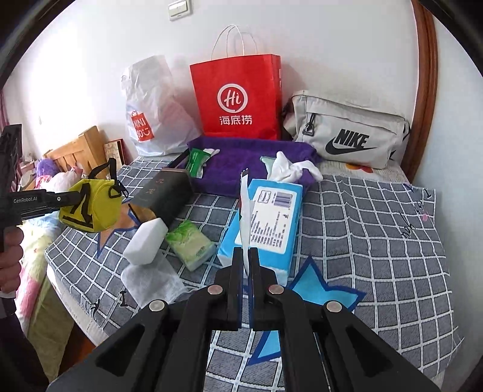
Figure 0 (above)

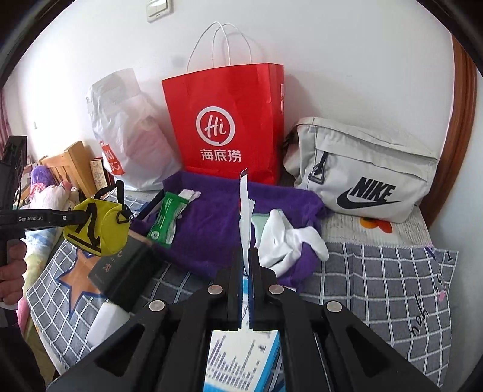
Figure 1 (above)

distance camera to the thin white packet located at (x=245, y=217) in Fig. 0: 12.6 centimeters
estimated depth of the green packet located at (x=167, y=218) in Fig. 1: 35.0 centimeters
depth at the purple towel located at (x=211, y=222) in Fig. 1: 35.9 centimeters
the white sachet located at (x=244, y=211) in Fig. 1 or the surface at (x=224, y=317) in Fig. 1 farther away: The white sachet located at (x=244, y=211) in Fig. 1
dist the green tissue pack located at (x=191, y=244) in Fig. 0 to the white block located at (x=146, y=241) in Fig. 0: 7.0 centimeters
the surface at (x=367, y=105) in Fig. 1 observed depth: 31.5 centimeters
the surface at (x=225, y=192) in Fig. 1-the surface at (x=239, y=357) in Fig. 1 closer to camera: The surface at (x=239, y=357) in Fig. 1
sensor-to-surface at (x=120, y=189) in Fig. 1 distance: 21.2 centimeters
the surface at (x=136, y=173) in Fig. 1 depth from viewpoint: 39.7 centimeters
